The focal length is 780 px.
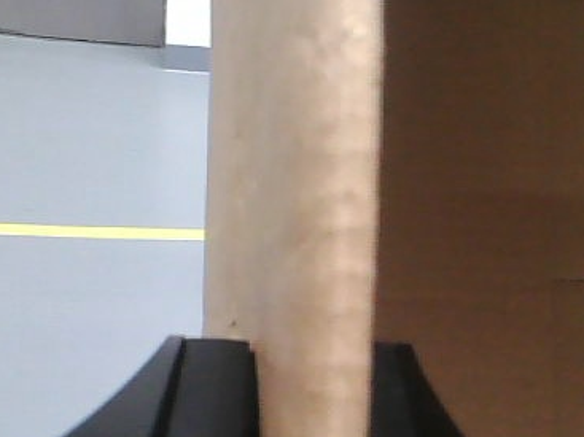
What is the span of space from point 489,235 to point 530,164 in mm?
37

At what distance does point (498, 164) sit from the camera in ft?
1.132

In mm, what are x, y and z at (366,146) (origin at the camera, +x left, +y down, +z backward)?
(-8, -8, -90)

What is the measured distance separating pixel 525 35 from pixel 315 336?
288 mm

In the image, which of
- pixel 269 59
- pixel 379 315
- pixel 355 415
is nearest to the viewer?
pixel 355 415

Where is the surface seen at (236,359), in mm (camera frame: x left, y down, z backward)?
(8, 19, -106)

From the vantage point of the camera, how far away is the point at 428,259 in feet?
1.110

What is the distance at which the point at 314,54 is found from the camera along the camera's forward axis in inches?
3.74

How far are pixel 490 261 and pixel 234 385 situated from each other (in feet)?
0.851

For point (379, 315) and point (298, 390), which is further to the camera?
point (379, 315)

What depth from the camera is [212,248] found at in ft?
0.628

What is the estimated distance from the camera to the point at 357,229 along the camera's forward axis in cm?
8.8

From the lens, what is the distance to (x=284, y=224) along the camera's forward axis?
0.099 m

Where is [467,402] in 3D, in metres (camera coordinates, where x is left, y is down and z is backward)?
(-0.073, 0.077, -0.330)

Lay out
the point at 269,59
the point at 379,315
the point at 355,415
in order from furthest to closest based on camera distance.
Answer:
the point at 379,315 > the point at 269,59 > the point at 355,415

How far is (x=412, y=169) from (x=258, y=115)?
8.57 inches

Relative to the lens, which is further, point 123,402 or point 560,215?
point 560,215

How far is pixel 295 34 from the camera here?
0.102m

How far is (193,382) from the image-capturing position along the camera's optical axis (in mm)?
101

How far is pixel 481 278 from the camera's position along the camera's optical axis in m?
0.341

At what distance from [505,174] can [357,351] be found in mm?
276

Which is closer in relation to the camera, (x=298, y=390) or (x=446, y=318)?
(x=298, y=390)
